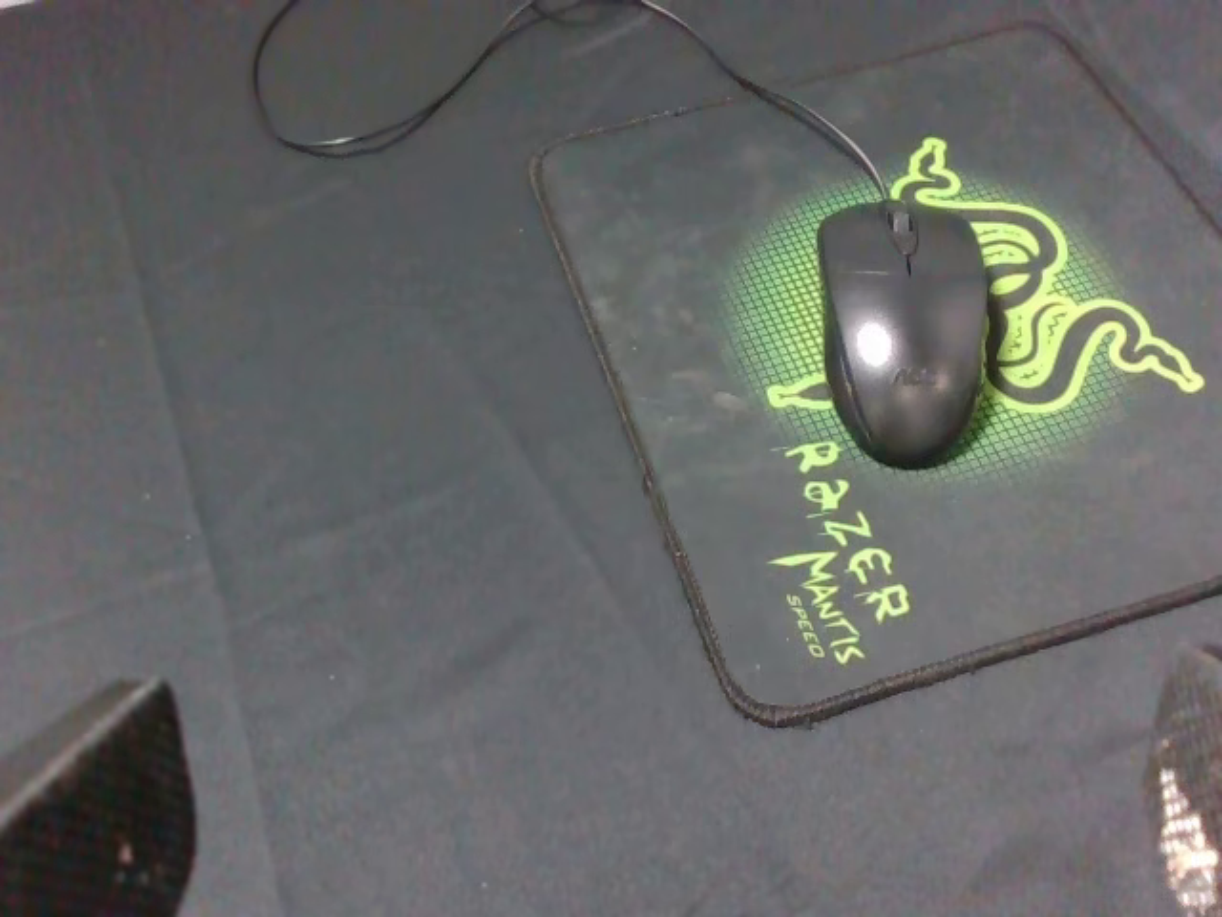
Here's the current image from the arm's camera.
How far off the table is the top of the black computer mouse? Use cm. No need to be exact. 4
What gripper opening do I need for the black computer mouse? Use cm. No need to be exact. 5
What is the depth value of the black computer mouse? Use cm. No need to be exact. 40
